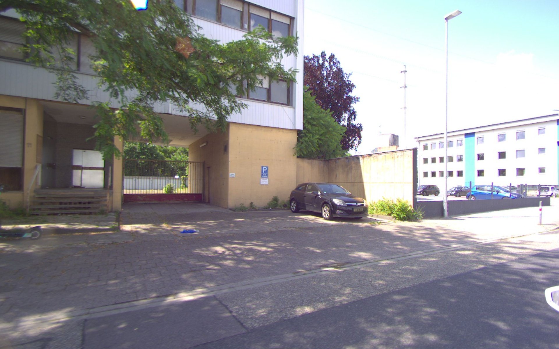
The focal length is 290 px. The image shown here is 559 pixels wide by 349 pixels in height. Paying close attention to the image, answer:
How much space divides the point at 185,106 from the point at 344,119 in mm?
19228

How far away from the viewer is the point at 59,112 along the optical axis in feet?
42.3

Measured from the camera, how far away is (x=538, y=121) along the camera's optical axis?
4663 cm

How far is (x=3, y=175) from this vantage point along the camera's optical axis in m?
10.2

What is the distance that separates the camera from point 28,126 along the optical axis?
10.5 meters

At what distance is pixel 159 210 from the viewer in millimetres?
12763

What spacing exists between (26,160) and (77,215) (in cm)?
300

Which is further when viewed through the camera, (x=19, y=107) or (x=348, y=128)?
(x=348, y=128)

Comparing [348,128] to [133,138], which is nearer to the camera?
[133,138]

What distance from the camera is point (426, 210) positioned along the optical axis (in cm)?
1234

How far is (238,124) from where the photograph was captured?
14.5 m

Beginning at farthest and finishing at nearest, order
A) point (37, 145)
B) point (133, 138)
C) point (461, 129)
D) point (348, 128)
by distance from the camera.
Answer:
point (461, 129)
point (348, 128)
point (37, 145)
point (133, 138)

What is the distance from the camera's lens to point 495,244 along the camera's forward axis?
781 cm

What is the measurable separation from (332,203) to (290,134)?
20.5ft

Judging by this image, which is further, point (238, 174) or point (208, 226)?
point (238, 174)

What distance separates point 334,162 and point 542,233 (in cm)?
948

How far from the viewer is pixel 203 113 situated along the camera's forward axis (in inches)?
531

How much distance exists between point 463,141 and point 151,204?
6133cm

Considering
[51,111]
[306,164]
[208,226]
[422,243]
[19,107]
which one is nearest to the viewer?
[422,243]

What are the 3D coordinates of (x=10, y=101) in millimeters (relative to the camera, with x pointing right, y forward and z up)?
(-9748, 10291, 2594)

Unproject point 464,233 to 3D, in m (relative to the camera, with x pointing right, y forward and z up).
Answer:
(6.01, 9.42, -1.79)

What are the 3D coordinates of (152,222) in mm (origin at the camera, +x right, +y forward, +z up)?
(-4401, 9764, -1487)

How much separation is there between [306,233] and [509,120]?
57833 millimetres
